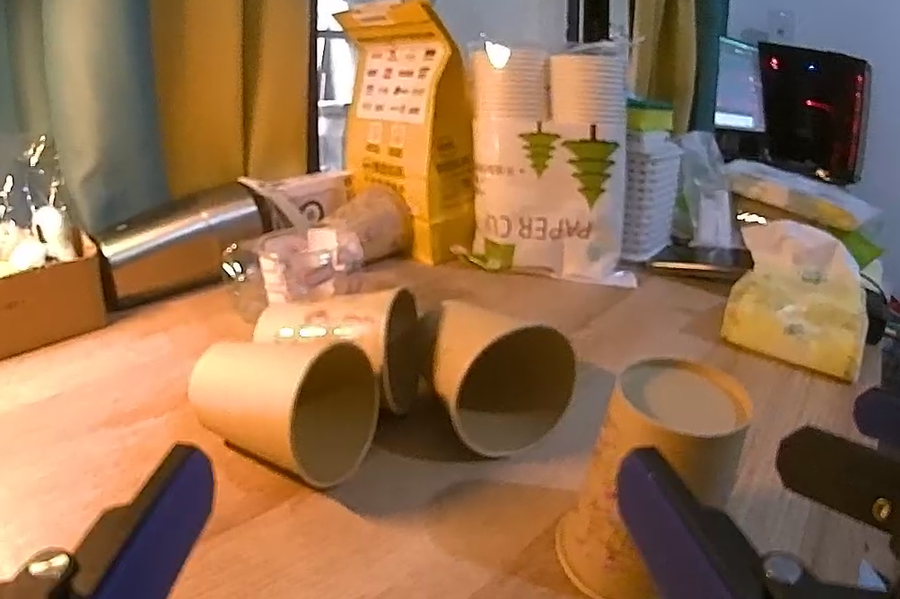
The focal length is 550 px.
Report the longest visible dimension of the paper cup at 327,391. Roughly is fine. Roughly 93 millimeters at its longest.
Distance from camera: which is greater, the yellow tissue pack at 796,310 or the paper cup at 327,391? I think the yellow tissue pack.
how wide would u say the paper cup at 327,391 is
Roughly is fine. Best guess: 55 millimeters.
